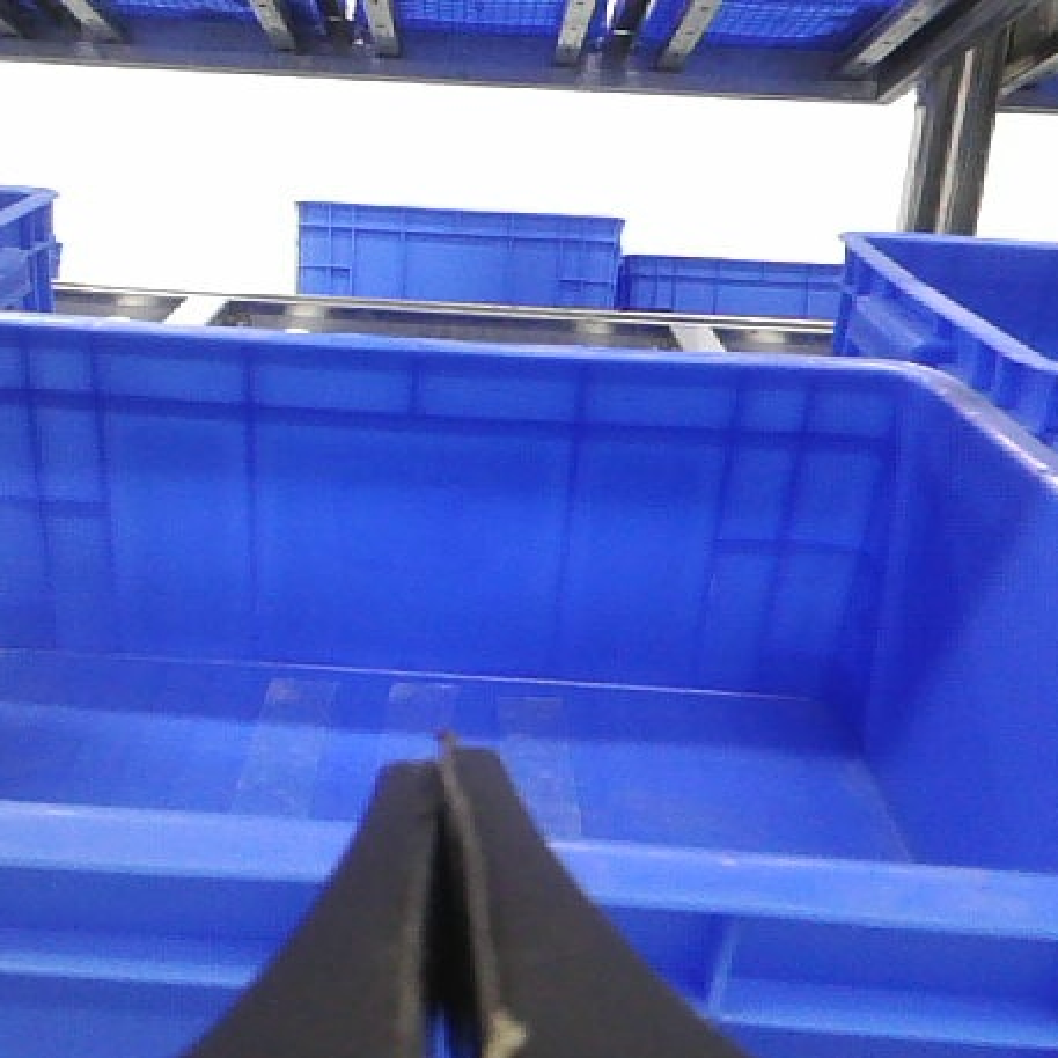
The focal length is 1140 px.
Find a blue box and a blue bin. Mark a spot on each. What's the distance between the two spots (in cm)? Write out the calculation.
Blue box: at (357, 248), depth ≈ 147.6 cm
Blue bin: at (59, 670), depth ≈ 51.9 cm
Gap across the image ≈ 43.5 cm
Depth gap = 147.6 − 51.9 = 95.7 cm
Total distance = √(gap across the image² + depth gap²) = √(43.5² + 95.7²) = 105.1 cm
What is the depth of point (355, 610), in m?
0.515
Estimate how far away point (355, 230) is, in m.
1.471
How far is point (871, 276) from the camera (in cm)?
69.9
